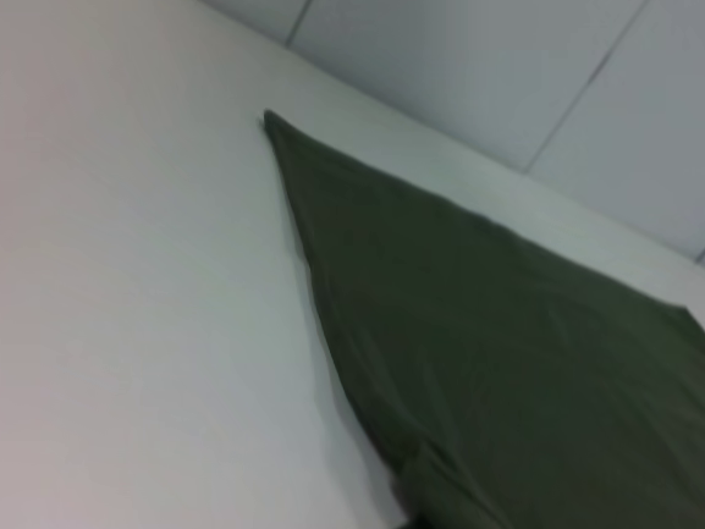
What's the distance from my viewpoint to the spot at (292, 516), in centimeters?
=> 24.5
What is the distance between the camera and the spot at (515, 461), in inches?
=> 13.9
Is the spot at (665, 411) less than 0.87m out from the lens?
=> Yes.
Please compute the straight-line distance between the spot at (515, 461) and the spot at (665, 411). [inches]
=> 9.0
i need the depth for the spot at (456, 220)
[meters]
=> 0.665
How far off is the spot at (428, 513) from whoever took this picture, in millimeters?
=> 283
